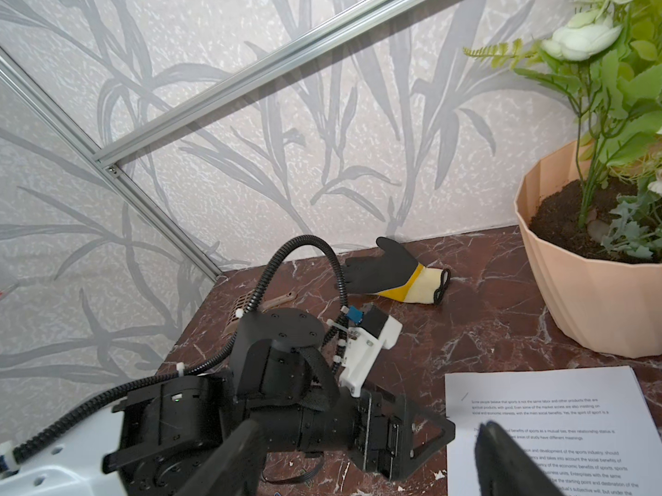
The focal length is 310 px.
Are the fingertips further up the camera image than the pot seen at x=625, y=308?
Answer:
no
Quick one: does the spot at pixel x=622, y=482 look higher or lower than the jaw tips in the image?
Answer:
lower
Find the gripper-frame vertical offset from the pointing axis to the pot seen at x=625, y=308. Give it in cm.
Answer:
down: 8.2 centimeters
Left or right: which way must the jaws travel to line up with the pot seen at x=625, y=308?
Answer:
right
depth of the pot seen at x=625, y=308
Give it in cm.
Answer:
approx. 28.9 centimeters
